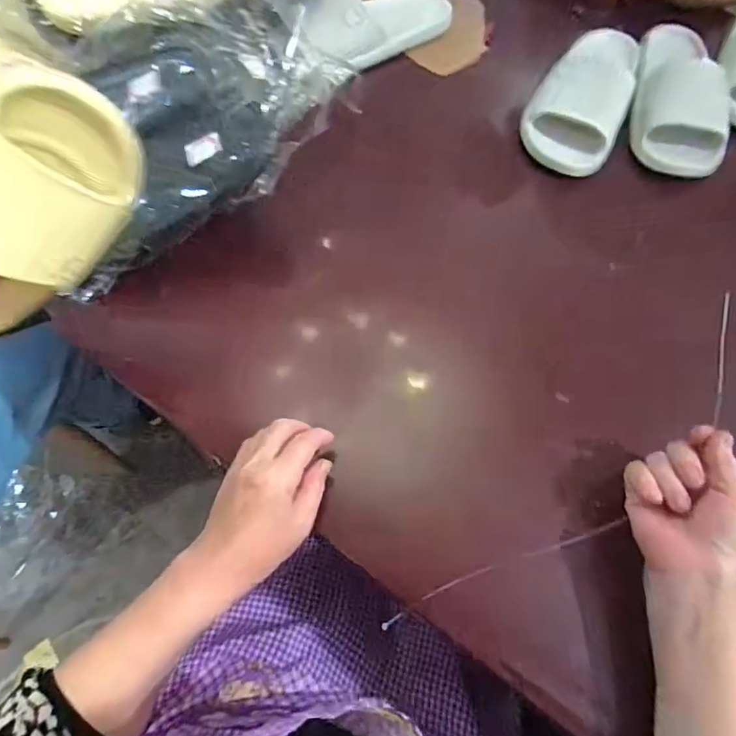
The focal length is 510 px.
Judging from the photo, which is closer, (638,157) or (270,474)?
(270,474)

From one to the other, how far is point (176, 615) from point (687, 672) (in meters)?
0.34

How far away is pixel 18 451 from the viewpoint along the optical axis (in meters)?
0.80

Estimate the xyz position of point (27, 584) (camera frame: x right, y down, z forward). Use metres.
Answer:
(-0.741, 0.470, 1.122)

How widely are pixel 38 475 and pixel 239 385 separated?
690mm

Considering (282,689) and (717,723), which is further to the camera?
(282,689)

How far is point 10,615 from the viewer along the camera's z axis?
3.582 ft

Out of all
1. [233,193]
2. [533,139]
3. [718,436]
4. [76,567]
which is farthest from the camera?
[76,567]

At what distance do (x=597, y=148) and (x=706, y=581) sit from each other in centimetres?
47.9

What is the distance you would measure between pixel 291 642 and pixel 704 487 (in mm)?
415

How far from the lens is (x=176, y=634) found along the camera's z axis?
0.34 metres

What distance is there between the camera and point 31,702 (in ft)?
1.00

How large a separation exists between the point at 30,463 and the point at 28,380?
19.53 inches

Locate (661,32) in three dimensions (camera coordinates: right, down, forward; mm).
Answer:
(424, -485, 713)

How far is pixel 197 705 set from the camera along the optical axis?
0.49 metres

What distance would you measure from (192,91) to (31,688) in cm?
50.4

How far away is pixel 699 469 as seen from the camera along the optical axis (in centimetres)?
37.6

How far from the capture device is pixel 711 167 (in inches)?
23.90

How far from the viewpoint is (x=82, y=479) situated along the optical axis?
1198 mm

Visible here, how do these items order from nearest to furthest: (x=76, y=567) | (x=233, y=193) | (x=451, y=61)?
(x=233, y=193)
(x=451, y=61)
(x=76, y=567)

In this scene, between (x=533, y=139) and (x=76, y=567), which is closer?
(x=533, y=139)

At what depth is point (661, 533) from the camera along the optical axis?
0.37 m

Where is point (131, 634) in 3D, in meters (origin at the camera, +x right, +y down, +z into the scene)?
(-0.153, 0.173, 0.334)
